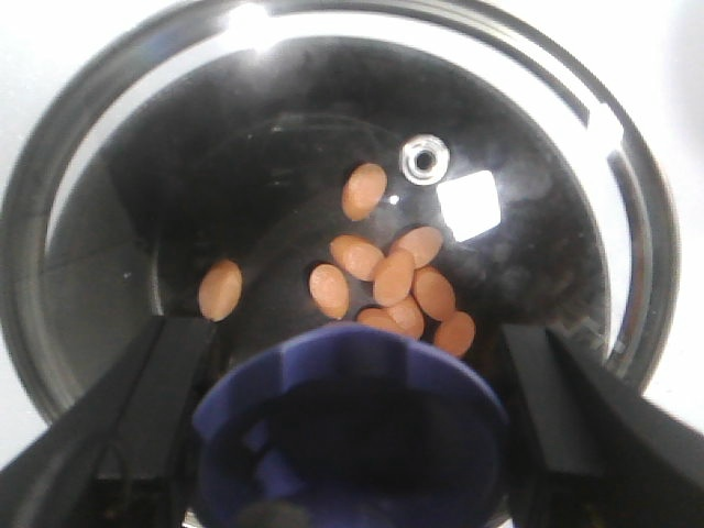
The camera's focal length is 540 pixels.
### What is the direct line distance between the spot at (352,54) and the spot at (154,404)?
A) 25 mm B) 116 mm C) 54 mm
B

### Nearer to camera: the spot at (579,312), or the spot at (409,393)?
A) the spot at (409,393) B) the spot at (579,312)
A

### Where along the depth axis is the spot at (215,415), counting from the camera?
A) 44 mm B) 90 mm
B

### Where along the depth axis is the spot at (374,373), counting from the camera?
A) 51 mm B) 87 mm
B

